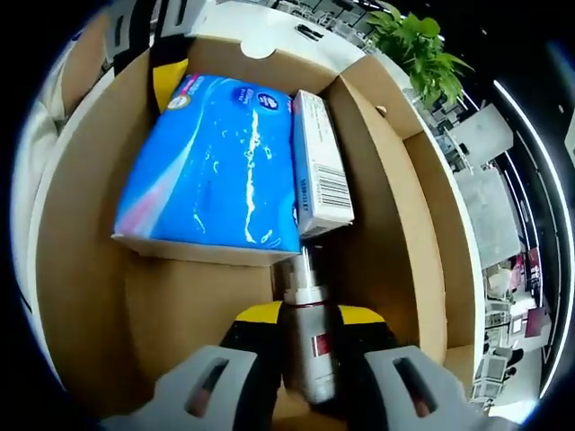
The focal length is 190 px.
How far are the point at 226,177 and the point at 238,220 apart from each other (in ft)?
0.074

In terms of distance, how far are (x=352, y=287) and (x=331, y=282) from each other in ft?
0.061

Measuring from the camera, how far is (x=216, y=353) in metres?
0.051

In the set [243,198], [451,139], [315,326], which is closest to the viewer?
[243,198]

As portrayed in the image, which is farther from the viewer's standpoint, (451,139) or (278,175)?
(451,139)

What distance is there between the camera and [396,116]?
18.8cm

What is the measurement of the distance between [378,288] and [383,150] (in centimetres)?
8.8

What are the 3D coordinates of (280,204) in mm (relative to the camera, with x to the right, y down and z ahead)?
(-11, -8, 98)

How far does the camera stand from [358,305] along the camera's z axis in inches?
4.06

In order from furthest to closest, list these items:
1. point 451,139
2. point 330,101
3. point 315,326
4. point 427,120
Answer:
1. point 427,120
2. point 451,139
3. point 330,101
4. point 315,326

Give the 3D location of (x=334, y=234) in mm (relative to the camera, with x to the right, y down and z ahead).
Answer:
(22, 11, 126)

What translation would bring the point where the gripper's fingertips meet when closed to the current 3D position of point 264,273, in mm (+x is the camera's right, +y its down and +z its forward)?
(-39, -15, 8)

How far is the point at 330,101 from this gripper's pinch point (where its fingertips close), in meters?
0.158

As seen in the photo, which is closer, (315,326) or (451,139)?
(315,326)

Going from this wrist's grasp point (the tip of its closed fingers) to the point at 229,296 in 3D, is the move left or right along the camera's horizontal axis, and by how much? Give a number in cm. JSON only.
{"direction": "left", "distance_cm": 6.2}

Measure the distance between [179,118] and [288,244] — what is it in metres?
0.096

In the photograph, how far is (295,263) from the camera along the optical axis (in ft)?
0.405

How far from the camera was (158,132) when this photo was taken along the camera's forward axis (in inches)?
2.91

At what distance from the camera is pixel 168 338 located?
0.270 ft

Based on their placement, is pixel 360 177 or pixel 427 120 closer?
pixel 360 177

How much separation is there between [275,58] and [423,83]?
504 millimetres

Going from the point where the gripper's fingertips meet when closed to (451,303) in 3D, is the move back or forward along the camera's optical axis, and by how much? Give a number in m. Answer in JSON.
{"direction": "forward", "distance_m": 0.029}

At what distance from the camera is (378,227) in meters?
0.099

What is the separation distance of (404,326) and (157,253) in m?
0.142

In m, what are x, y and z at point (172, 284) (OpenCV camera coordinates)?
(-0.087, 0.044, 0.099)

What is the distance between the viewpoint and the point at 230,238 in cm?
7.8

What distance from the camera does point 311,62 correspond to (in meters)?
0.118
